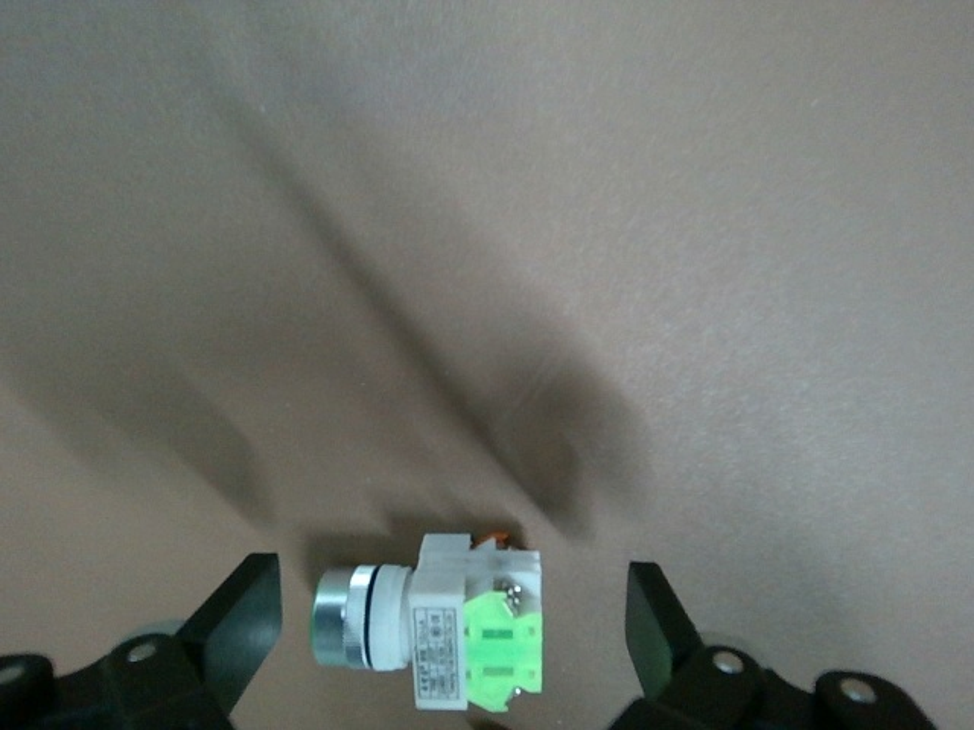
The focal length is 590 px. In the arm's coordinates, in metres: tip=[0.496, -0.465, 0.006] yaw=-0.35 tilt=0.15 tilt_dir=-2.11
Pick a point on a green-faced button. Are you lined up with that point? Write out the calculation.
Green-faced button: at (457, 631)
Spot straight below the gripper: (454, 594)
Gap right in the image: about 0.002 m
Gap up in the image: about 0.002 m
Image right, in the arm's axes = (cos(yaw), sin(yaw)) = (cos(-0.35), sin(-0.35)) = (0.939, -0.343)
Image up, in the arm's axes = (-sin(yaw), cos(yaw)) = (0.343, 0.939)
Move = gap right * image right + gap up * image up = 0.002 * (0.939, -0.343) + 0.002 * (0.343, 0.939) = (0.003, 0.001) m
New position = tip + move = (0.496, -0.465) + (0.003, 0.001) = (0.499, -0.464) m
Distance to move = sqrt(0.003^2 + 0.001^2) = 0.003 m
Lined up (within 0.02 m)? 0.003 < 0.02, so yes
